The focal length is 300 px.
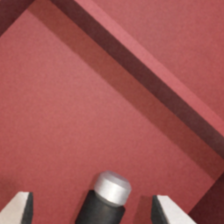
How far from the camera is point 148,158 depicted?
183 millimetres

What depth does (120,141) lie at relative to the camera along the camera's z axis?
0.180 meters

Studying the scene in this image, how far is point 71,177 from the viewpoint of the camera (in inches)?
6.96

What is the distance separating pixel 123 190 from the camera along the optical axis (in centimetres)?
16.2

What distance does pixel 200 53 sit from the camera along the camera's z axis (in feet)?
0.613

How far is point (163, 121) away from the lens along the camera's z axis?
183 mm

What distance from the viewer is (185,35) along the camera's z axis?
7.27 inches

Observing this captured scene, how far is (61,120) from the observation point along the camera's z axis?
17.4 cm

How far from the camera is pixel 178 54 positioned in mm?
185
